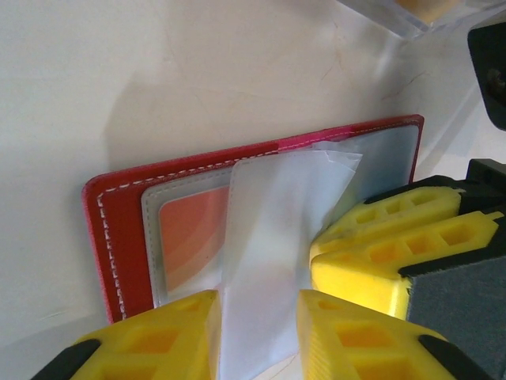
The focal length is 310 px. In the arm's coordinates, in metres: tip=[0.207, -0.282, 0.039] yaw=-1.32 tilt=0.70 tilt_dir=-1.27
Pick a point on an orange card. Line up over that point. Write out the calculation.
Orange card: at (190, 238)
Spot straight below the gripper: (227, 277)
Gap right in the picture ≈ -0.011 m
Gap up in the picture ≈ 0.020 m
Picture right, in the arm's axes = (cos(yaw), sin(yaw)) = (cos(-1.32), sin(-1.32)) = (0.248, -0.969)
Picture up, in the arm's axes = (-sin(yaw), cos(yaw)) = (0.969, 0.248)
Move = gap right × picture right + gap up × picture up = -0.011 × (0.248, -0.969) + 0.020 × (0.969, 0.248) = (0.017, 0.016) m
New position = tip + move = (0.207, -0.282) + (0.017, 0.016) = (0.224, -0.266) m
Length of the move = √(0.017² + 0.016²) = 0.023 m
Lined up before moving (within 0.02 m)? 0.023 ≥ 0.02, so no
